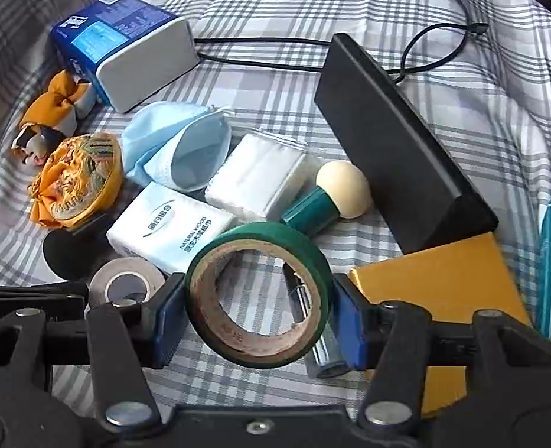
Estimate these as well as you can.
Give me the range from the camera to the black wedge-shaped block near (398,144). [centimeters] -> 24.4 centimeters
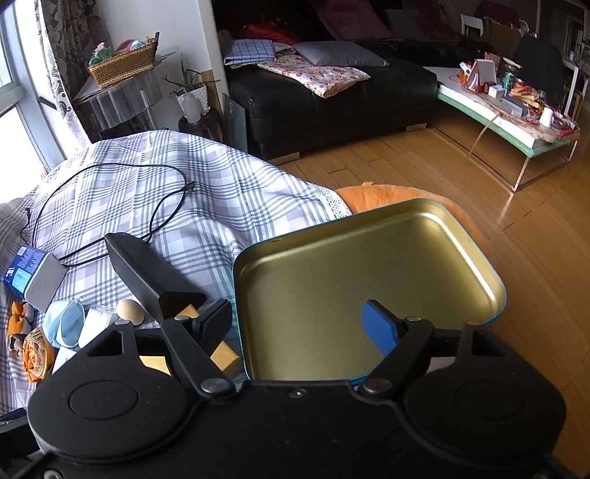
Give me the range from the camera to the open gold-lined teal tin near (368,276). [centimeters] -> 32.4 centimeters
